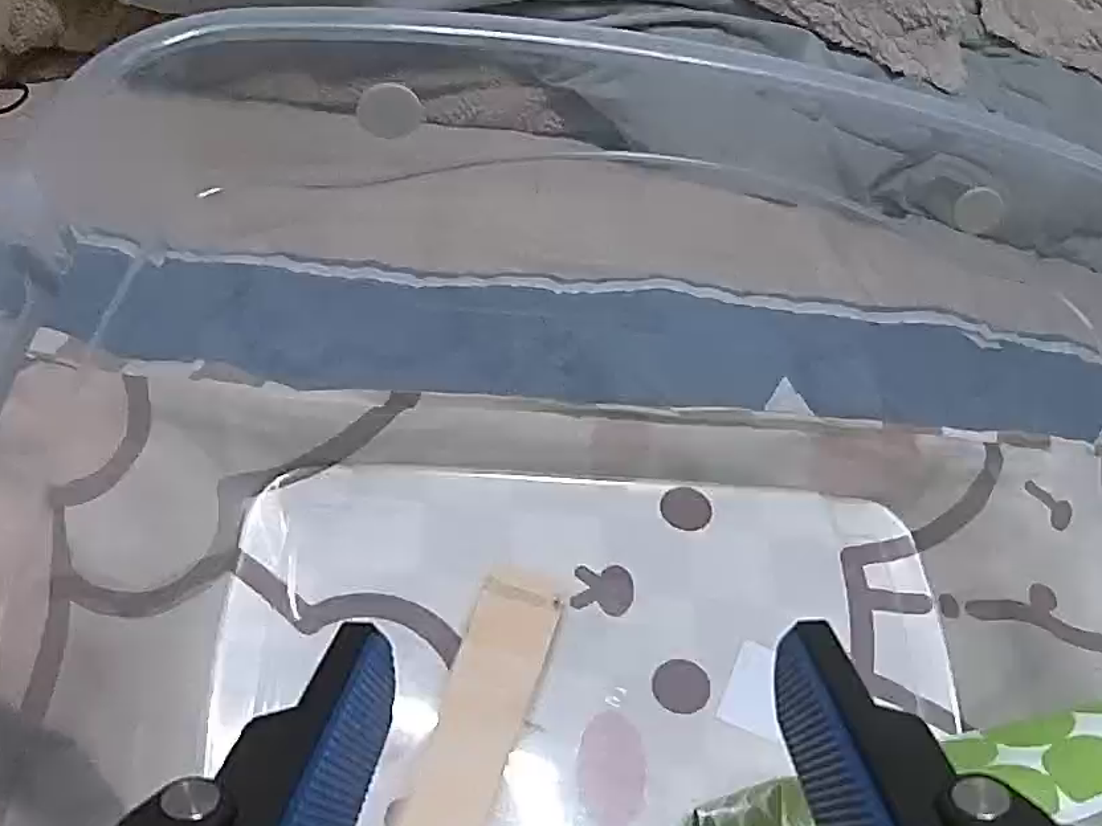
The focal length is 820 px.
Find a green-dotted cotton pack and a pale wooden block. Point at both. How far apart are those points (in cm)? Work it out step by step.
Green-dotted cotton pack: pixel (1051, 759), depth ≈ 15.5 cm
Pale wooden block: pixel (490, 726), depth ≈ 28.2 cm
Offset in the image plane ≈ 14.4 cm
Depth offset = 28.2 − 15.5 = 12.7 cm
Distance = √(offset in the image plane² + depth offset²) = √(14.4² + 12.7²) = 19.2 cm
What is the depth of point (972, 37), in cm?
56.5
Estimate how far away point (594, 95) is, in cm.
22.9
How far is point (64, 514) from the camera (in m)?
0.305
